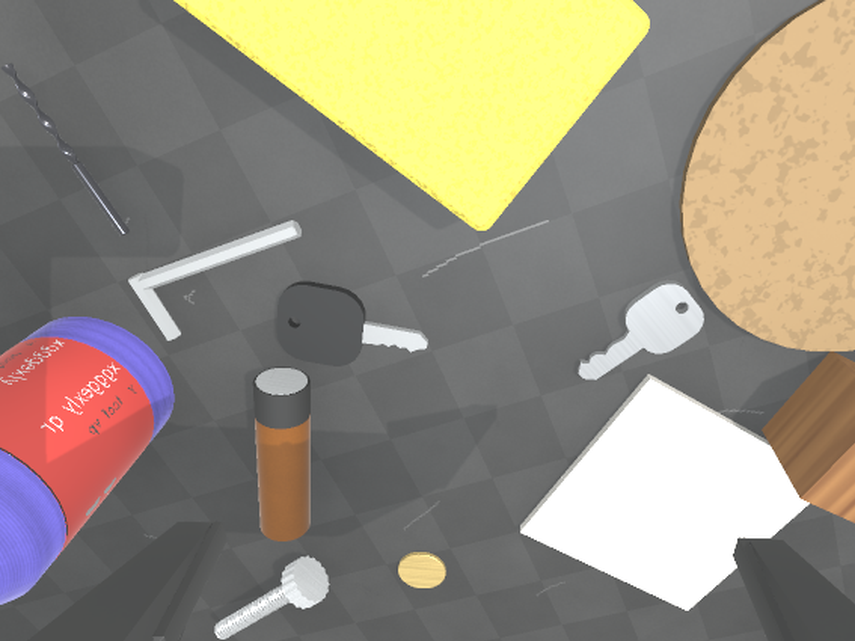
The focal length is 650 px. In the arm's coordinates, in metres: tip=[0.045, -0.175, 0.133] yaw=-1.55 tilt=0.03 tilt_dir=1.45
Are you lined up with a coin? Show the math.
Coin: pixel (421, 569)
Where the gripper would land: (494, 320)
Gap right in the image: about -0.025 m
Gap up in the image: about -0.113 m
Image right, in the arm's axes = (cos(yaw), sin(yaw)) = (cos(-1.55), sin(-1.55)) = (0.021, -1.000)
Image up, in the arm's axes = (-sin(yaw), cos(yaw)) = (1.000, 0.021)
Move = gap right * image right + gap up * image up = -0.025 * (0.021, -1.000) + (-0.113) * (1.000, 0.021) = (-0.114, 0.023) m
Goal = tip + move = (0.045, -0.175) + (-0.114, 0.023) = (-0.069, -0.152) m
Distance to move = sqrt((-0.114)^2 + 0.023^2) = 0.116 m
Lined up (within 0.02 m)? 0.116 >= 0.02, so no
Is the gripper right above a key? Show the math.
Key: pixel (649, 328)
Where the gripper would land: (494, 320)
Gap right in the image: about 0.049 m
Gap up in the image: about 0.001 m
Image right, in the arm's axes = (cos(yaw), sin(yaw)) = (cos(-1.55), sin(-1.55)) = (0.021, -1.000)
Image up, in the arm's axes = (-sin(yaw), cos(yaw)) = (1.000, 0.021)
Move = gap right * image right + gap up * image up = 0.049 * (0.021, -1.000) + 0.001 * (1.000, 0.021) = (0.002, -0.049) m
Goal = tip + move = (0.045, -0.175) + (0.002, -0.049) = (0.047, -0.224) m
Distance to move = sqrt(0.002^2 + (-0.049)^2) = 0.049 m
Lined up (within 0.02 m)? 0.049 >= 0.02, so no
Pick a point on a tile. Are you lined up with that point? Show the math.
Tile: pixel (665, 496)
Where the gripper would land: (494, 320)
Gap right in the image: about 0.066 m
Gap up in the image: about -0.067 m
Image right, in the arm's axes = (cos(yaw), sin(yaw)) = (cos(-1.55), sin(-1.55)) = (0.021, -1.000)
Image up, in the arm's axes = (-sin(yaw), cos(yaw)) = (1.000, 0.021)
Move = gap right * image right + gap up * image up = 0.066 * (0.021, -1.000) + (-0.067) * (1.000, 0.021) = (-0.066, -0.067) m
Goal = tip + move = (0.045, -0.175) + (-0.066, -0.067) = (-0.021, -0.242) m
Distance to move = sqrt((-0.066)^2 + (-0.067)^2) = 0.094 m
Lined up (within 0.02 m)? 0.094 >= 0.02, so no
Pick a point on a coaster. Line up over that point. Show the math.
Coaster: pixel (836, 177)
Where the gripper would land: (494, 320)
Gap right in the image: about 0.093 m
Gap up in the image: about 0.050 m
Image right, in the arm's axes = (cos(yaw), sin(yaw)) = (cos(-1.55), sin(-1.55)) = (0.021, -1.000)
Image up, in the arm's axes = (-sin(yaw), cos(yaw)) = (1.000, 0.021)
Move = gap right * image right + gap up * image up = 0.093 * (0.021, -1.000) + 0.050 * (1.000, 0.021) = (0.052, -0.092) m
Goal = tip + move = (0.045, -0.175) + (0.052, -0.092) = (0.097, -0.267) m
Distance to move = sqrt(0.052^2 + (-0.092)^2) = 0.106 m
Already lined up (within 0.02 m)? 0.106 >= 0.02, so no
